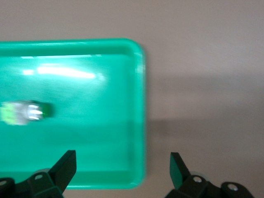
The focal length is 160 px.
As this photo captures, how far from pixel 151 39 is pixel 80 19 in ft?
0.39

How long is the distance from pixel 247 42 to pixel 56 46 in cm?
30.7

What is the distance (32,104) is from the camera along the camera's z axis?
261 mm

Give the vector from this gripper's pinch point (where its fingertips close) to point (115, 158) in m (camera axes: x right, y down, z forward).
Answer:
(-0.022, 0.044, 0.132)

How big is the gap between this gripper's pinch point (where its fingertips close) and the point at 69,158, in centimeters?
5.4

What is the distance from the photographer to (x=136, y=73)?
0.25 metres

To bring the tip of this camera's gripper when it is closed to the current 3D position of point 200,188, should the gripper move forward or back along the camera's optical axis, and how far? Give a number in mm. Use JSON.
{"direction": "back", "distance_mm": 69}

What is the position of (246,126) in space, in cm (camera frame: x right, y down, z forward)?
(20.6, 4.7, 28.8)

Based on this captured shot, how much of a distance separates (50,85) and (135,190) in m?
0.25

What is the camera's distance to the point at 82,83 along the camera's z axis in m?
0.27

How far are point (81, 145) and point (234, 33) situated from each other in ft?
1.07

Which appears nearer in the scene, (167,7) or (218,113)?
(167,7)

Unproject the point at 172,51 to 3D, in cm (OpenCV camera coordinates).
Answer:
(6.5, -8.2, 26.6)

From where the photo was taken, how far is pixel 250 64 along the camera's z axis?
270 millimetres

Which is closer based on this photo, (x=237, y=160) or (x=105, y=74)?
(x=105, y=74)

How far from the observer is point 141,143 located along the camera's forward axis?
27.3 cm

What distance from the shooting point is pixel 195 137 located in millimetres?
291

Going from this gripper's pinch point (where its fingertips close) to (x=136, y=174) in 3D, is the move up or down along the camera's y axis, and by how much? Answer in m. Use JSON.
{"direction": "down", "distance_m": 0.070}

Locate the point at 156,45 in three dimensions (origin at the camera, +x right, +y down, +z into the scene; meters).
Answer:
(0.039, -0.092, 0.264)

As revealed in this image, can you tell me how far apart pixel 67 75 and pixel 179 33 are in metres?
0.20

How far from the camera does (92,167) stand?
30.0cm

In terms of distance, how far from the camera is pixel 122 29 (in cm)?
26.1

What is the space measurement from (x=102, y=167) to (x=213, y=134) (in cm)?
21.6

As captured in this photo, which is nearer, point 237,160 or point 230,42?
point 230,42

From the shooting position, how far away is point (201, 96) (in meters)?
0.28
